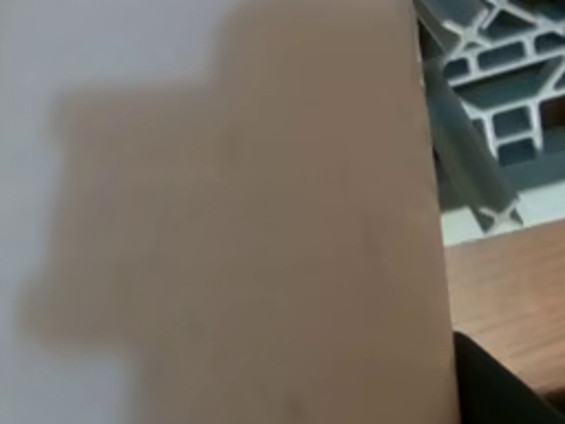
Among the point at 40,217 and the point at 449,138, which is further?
the point at 449,138

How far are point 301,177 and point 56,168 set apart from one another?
0.025 meters

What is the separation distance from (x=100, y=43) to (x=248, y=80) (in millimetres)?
16

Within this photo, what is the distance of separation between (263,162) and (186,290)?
0.60 inches

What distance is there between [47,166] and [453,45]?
11.6cm

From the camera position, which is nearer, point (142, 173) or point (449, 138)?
point (142, 173)

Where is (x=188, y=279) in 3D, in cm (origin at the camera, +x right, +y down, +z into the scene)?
(-0.9, 0.6, 6.9)

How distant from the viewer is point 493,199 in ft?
0.645

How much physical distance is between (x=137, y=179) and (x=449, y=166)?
15.9 centimetres

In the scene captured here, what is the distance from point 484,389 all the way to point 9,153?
5.8 cm

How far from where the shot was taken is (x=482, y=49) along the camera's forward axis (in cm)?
24.8

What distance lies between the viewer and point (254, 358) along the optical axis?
7.0 centimetres

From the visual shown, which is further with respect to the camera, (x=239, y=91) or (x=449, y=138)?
(x=449, y=138)

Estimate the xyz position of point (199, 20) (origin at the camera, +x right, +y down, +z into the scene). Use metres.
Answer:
(-0.009, -0.020, 0.075)

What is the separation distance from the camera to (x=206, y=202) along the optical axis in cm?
7.1

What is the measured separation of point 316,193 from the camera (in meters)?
0.076

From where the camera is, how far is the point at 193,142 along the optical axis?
2.83 inches

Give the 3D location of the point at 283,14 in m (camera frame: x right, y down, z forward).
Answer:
(0.000, -0.022, 0.078)

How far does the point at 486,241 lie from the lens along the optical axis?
0.320 meters

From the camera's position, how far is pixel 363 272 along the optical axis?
3.05 inches

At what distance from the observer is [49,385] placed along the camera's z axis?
68mm
